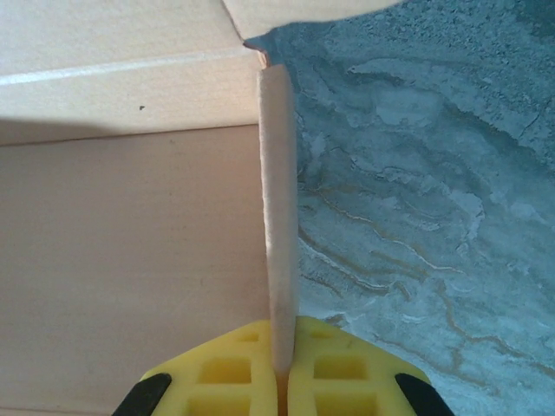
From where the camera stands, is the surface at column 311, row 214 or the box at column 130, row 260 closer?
the box at column 130, row 260
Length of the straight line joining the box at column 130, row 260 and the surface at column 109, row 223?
1.6 cm
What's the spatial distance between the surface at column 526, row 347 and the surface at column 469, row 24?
12.3 cm
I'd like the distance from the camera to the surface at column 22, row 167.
12.8 cm
